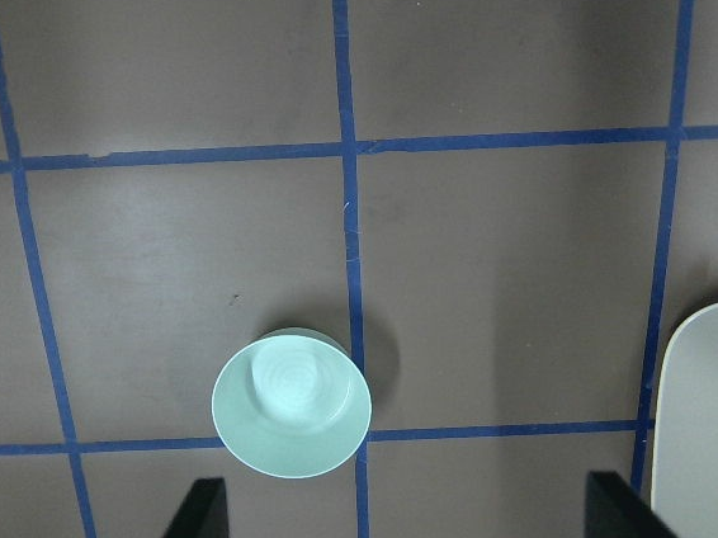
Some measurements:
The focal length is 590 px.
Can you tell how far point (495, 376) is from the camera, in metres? about 0.483 metres
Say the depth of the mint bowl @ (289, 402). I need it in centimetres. about 48.7 centimetres
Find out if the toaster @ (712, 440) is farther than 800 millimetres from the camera no
